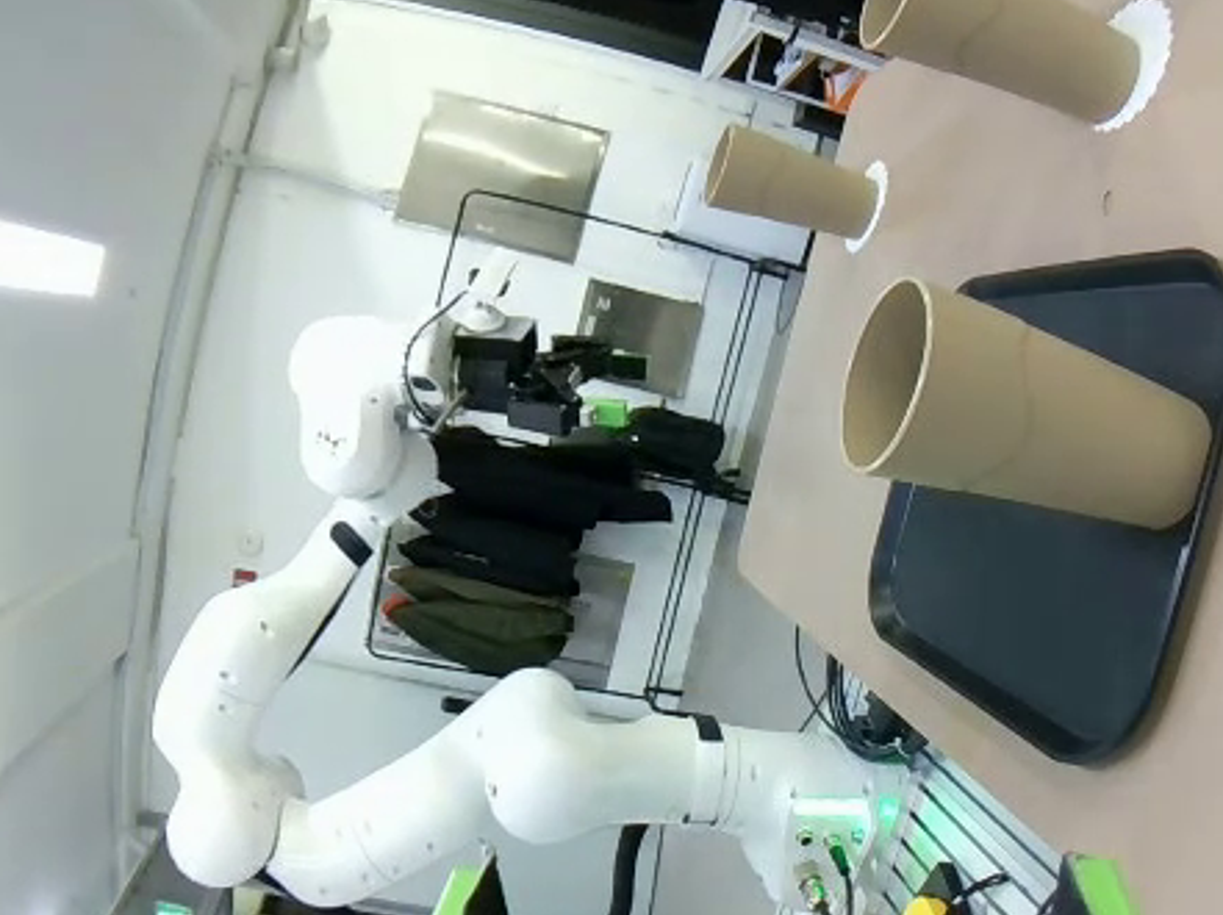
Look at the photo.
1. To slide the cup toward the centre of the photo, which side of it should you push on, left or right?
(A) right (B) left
A
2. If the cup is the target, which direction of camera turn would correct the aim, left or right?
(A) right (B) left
A
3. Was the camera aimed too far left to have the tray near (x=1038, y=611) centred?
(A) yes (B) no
A
